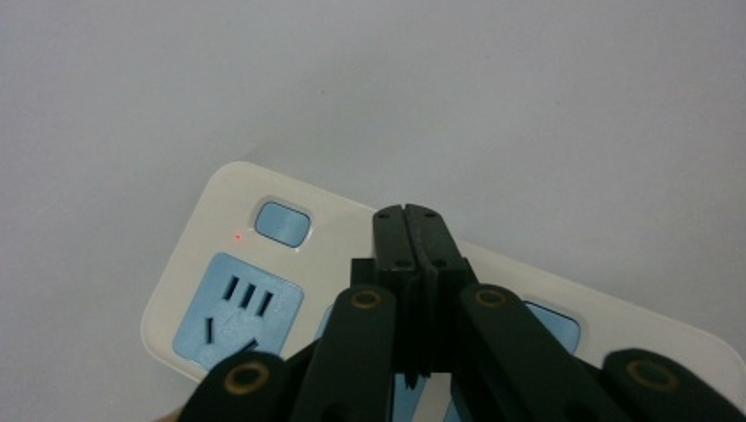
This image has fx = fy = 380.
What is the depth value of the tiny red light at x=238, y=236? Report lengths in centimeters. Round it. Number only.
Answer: 13
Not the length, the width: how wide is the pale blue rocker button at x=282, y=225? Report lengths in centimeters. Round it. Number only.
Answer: 1
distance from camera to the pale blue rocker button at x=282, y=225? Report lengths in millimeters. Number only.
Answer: 125
